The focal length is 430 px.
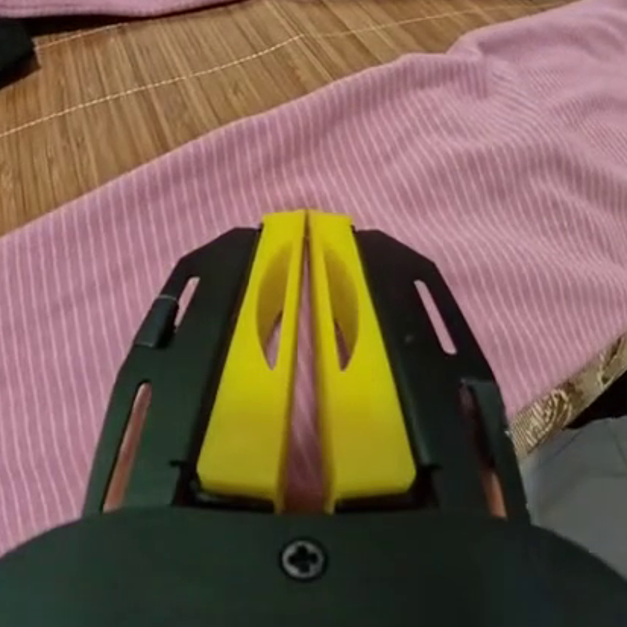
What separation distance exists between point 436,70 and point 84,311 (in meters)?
0.28

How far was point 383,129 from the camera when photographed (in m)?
0.26

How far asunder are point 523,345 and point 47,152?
0.32m

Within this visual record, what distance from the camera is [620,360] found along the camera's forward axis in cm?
28.2

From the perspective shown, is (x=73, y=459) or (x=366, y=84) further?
(x=366, y=84)

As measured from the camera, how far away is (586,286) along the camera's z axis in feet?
0.78

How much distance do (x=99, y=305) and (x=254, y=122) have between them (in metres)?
0.14

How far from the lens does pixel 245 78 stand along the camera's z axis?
0.905 feet

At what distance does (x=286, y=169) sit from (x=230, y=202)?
40mm

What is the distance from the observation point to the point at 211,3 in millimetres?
298

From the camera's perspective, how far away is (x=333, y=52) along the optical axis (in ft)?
0.96

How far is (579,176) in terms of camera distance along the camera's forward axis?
0.25 m

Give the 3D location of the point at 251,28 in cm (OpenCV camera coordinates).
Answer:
(-5.1, -23.1, 29.5)

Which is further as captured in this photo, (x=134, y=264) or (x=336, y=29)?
(x=336, y=29)

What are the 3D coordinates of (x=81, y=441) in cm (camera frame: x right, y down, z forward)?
(-10.9, 6.5, 18.5)

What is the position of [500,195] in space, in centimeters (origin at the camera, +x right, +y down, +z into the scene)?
(11.9, -7.1, 24.8)

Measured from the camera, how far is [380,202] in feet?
0.79

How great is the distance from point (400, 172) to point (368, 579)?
0.23 meters

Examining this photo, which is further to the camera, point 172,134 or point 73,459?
point 172,134

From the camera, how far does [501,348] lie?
22.5cm

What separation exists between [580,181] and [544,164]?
3.1 cm
